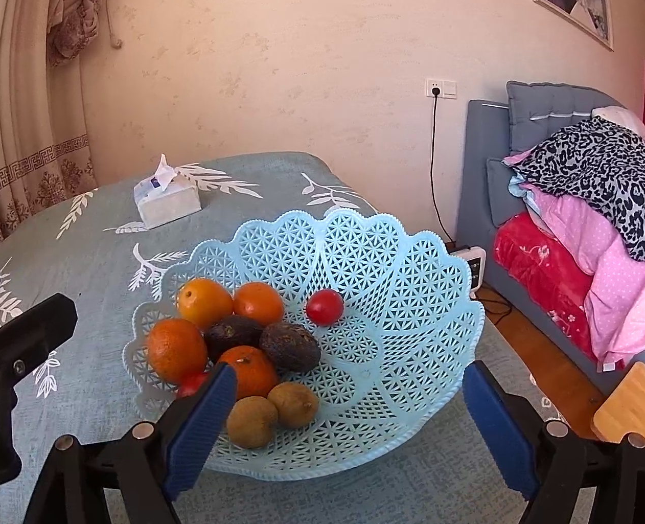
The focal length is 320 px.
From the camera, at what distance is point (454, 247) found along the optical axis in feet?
5.419

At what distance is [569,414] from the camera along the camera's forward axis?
763 mm

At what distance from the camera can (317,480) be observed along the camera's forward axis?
0.132 meters

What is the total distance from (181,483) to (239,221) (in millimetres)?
369

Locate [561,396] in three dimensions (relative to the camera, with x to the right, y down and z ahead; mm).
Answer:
(878, 488, 834)

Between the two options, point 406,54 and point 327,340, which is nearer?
point 327,340

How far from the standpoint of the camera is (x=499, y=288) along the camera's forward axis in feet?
4.353

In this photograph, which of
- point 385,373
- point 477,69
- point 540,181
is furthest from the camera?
point 477,69

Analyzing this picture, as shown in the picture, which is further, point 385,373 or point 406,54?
point 406,54

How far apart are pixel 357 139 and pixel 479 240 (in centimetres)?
77.9

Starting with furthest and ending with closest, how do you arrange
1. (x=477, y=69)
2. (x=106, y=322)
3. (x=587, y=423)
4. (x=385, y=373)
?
(x=477, y=69) → (x=587, y=423) → (x=106, y=322) → (x=385, y=373)

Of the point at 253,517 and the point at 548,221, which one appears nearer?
the point at 253,517

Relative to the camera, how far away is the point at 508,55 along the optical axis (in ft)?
3.901

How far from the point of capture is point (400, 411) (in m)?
0.140

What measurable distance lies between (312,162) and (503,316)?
44.71 inches

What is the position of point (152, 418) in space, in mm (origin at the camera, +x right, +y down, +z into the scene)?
(-84, 73, 121)

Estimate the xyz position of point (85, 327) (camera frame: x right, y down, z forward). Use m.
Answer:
(-0.237, 0.060, 0.242)

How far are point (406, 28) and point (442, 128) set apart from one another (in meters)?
0.522

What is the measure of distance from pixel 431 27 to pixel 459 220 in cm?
101.5

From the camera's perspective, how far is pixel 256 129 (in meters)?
1.159

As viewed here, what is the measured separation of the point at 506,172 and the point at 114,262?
145.8 cm

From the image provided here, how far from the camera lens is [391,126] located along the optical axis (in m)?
1.285

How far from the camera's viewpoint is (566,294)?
0.920 meters
